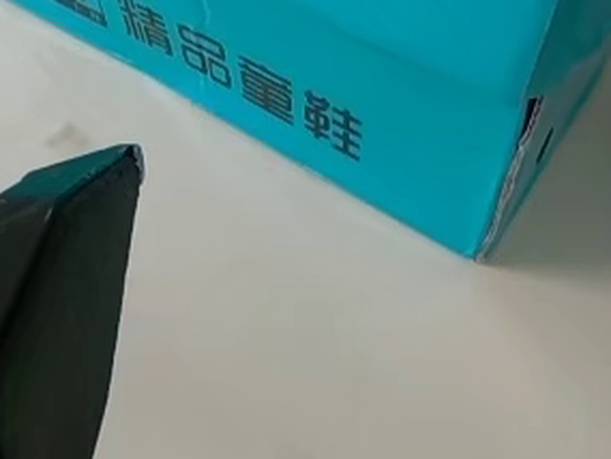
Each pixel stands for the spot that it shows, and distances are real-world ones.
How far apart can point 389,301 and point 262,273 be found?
0.031 metres

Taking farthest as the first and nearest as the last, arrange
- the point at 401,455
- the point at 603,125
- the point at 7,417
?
the point at 603,125 → the point at 401,455 → the point at 7,417

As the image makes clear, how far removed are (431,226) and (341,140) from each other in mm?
30

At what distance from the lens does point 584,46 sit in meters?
0.148

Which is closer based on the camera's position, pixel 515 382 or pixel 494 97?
pixel 494 97

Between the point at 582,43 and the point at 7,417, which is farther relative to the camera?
the point at 582,43

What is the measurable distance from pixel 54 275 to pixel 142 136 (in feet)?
0.523

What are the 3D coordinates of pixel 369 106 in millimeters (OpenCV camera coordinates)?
(14, -27, 181)

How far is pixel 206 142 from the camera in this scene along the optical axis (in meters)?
0.227

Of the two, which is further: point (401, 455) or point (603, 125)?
point (603, 125)

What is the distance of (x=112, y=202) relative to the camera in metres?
0.092

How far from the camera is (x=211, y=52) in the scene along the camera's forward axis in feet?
0.674

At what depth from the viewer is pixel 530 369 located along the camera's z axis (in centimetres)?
18.8

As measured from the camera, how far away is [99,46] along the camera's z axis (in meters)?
0.242

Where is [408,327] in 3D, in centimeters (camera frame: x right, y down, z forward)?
(2.4, 2.2, 19.7)

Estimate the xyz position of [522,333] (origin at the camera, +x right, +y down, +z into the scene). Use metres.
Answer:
(0.049, 0.023, 0.193)

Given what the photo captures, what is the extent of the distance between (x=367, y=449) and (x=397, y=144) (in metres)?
0.065

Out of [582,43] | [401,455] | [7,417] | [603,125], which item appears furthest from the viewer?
[603,125]

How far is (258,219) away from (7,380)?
14.9 cm

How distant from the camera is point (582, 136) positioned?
0.714 feet

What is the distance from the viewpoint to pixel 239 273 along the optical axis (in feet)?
0.678

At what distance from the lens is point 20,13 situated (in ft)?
0.835

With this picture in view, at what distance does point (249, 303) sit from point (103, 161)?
4.44 inches
